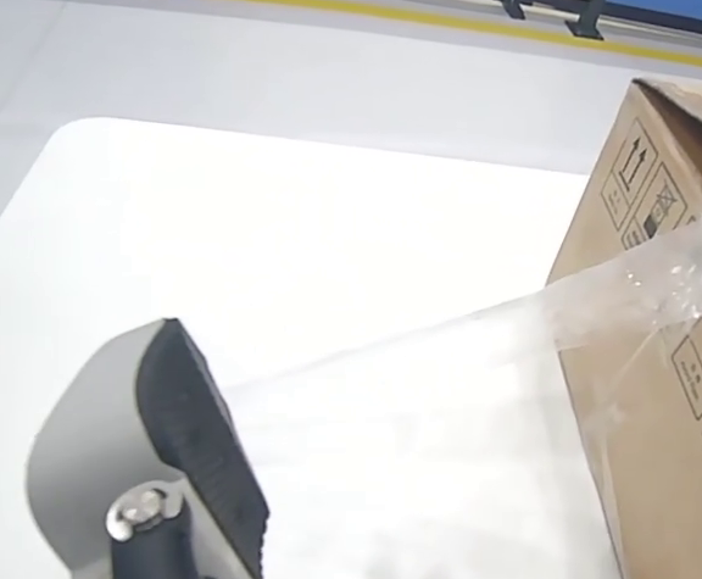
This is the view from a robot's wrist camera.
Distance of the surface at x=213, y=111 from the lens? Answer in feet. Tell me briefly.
5.3 feet, roughly.
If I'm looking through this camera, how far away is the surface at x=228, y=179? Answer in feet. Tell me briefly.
Roughly 1.5 feet.
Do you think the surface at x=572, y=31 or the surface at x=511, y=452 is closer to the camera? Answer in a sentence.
Pretty sure it's the surface at x=511, y=452.
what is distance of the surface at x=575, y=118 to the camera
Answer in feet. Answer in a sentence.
It's 5.9 feet away.
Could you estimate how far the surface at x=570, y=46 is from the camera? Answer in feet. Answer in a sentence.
The surface at x=570, y=46 sits about 7.2 feet away.
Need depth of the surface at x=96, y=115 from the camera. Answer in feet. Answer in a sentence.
It's 5.1 feet away.
